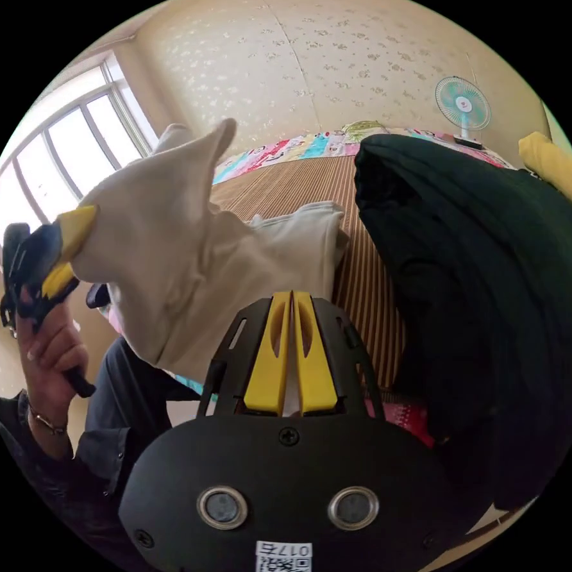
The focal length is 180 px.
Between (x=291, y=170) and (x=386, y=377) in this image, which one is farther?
(x=291, y=170)

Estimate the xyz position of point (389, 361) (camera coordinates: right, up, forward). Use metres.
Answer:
(0.124, -0.089, 0.180)

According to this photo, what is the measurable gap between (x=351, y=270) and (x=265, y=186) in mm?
594

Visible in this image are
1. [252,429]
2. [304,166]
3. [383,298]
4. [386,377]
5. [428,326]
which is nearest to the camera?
[252,429]

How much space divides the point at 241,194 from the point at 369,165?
0.631m

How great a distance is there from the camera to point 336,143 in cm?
94.9

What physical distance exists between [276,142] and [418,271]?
196.5cm

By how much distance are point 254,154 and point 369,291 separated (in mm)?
1714

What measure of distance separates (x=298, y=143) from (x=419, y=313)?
1.591 m

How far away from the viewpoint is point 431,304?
0.114 m

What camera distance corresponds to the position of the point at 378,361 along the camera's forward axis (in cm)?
18.5

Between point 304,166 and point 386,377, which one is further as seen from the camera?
point 304,166

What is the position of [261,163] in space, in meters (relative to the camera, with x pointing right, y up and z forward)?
(-0.166, 0.825, 1.044)

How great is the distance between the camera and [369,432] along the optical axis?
0.040 m

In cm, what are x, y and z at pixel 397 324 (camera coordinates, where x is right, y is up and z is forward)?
(14.7, -4.8, 20.5)

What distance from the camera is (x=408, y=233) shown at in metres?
0.164

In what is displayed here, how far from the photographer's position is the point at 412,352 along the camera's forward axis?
0.157 m

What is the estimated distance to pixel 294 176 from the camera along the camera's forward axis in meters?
0.665

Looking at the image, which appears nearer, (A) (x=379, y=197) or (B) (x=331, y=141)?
(A) (x=379, y=197)

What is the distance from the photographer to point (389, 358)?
183 millimetres

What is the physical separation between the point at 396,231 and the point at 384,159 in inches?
3.37

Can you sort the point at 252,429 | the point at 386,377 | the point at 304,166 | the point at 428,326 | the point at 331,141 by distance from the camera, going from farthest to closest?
the point at 331,141 → the point at 304,166 → the point at 386,377 → the point at 428,326 → the point at 252,429

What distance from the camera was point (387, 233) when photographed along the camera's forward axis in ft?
0.610
